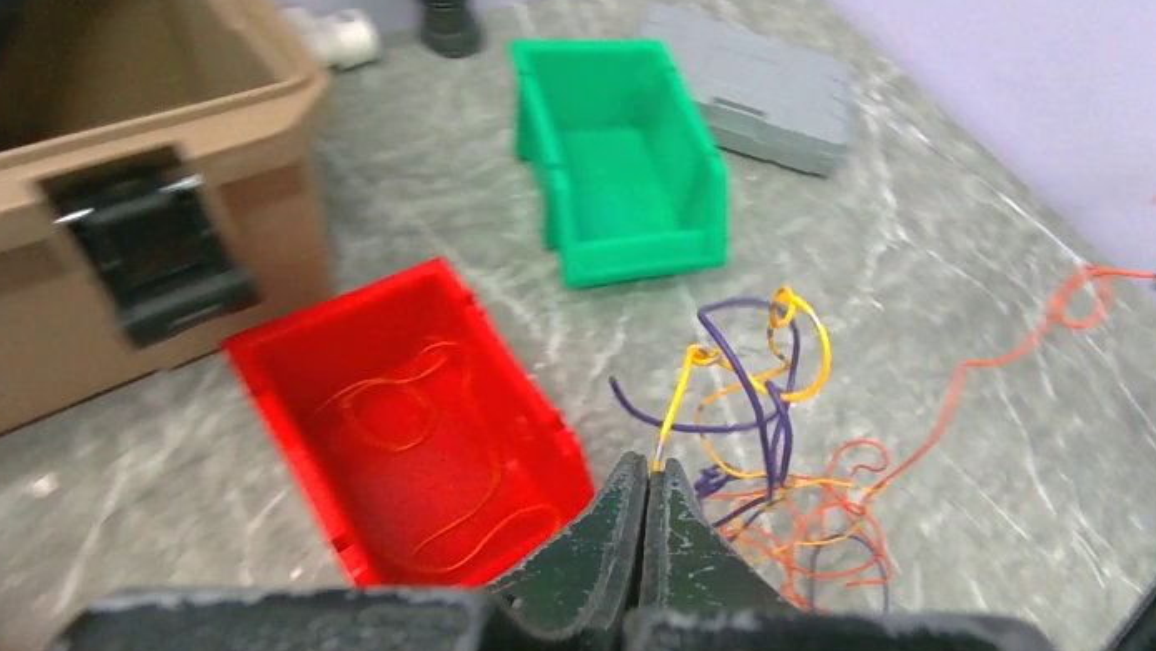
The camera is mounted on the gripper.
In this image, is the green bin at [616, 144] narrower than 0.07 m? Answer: No
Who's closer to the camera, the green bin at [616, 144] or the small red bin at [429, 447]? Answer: The small red bin
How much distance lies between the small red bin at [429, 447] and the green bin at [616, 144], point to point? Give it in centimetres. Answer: 30.2 cm
